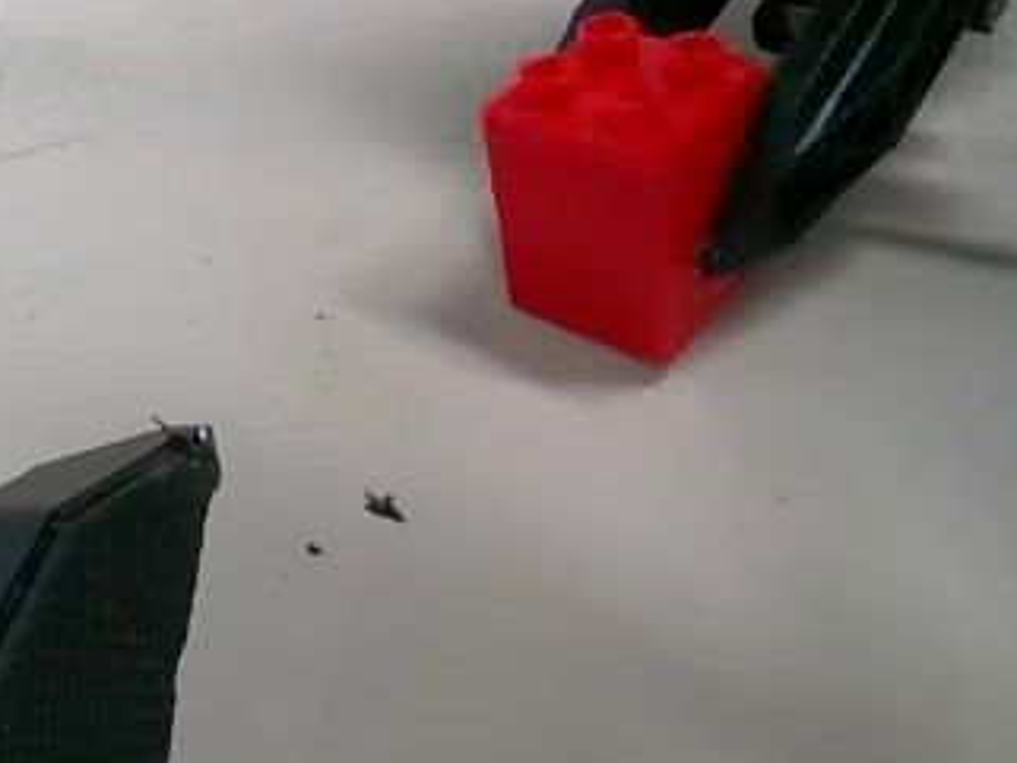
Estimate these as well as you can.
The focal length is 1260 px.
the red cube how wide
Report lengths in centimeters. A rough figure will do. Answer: 3
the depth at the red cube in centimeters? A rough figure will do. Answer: 18
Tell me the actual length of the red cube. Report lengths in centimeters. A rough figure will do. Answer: 5
